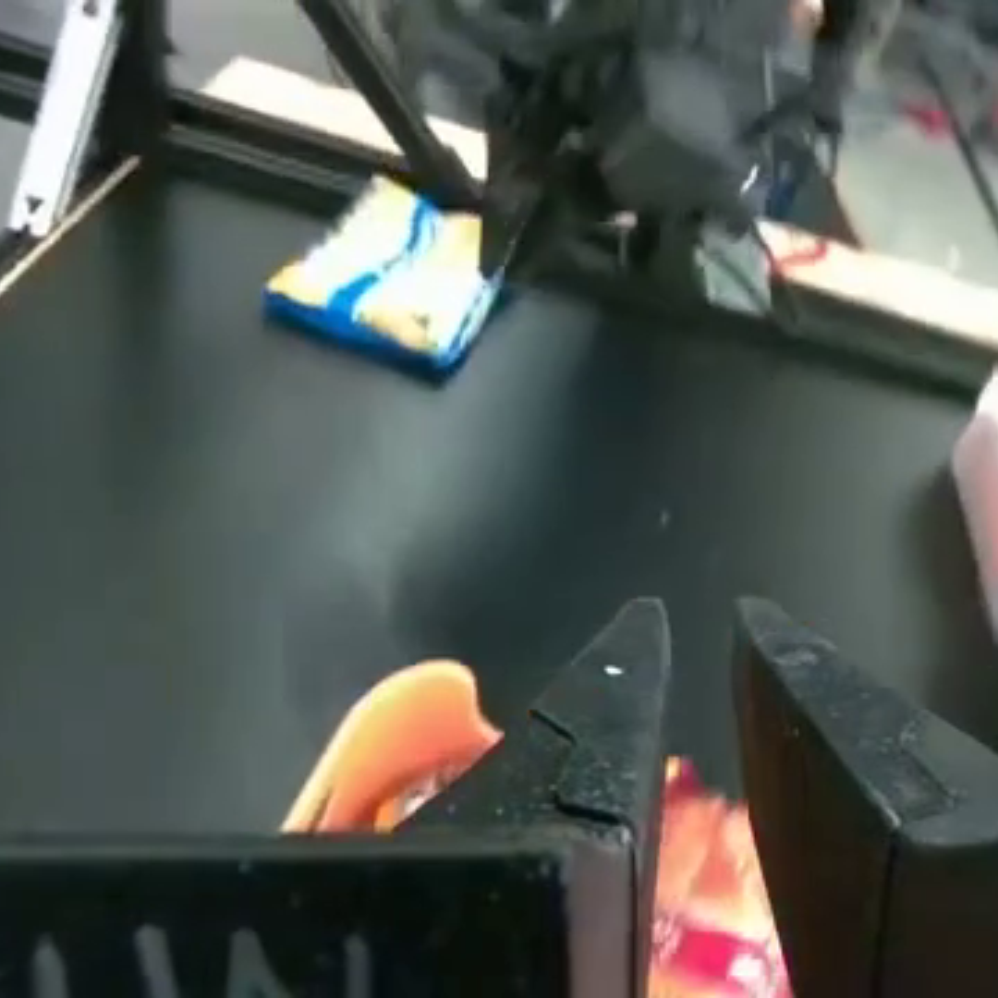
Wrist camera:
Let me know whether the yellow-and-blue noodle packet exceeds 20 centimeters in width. no
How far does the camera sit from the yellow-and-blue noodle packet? 52.2 centimeters
